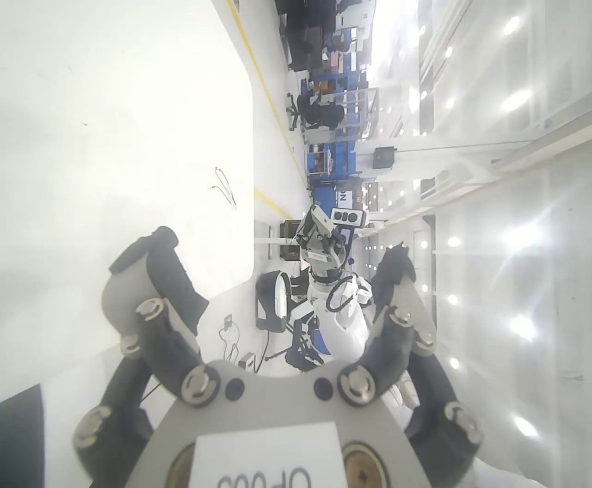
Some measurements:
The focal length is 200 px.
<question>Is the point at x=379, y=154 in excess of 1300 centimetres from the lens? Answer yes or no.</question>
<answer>no</answer>
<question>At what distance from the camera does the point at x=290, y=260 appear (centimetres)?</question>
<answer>About 401.1 centimetres from the camera.</answer>
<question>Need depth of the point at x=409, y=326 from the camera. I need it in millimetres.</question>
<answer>Depth: 78 millimetres.</answer>
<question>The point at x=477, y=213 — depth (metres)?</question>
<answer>Roughly 4.526 metres from the viewpoint.</answer>
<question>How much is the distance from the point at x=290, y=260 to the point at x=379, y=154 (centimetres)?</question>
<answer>Estimated: 384.0 centimetres.</answer>
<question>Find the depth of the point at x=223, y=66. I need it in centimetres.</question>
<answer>It's 46.5 centimetres away.</answer>
